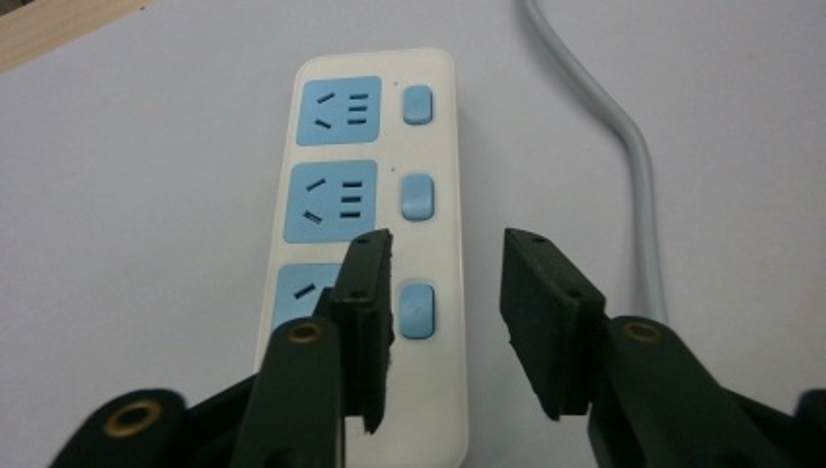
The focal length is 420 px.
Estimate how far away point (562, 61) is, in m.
0.206
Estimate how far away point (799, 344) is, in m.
0.151
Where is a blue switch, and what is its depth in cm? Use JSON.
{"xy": [417, 199], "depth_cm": 15.5}
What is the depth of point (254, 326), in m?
0.175
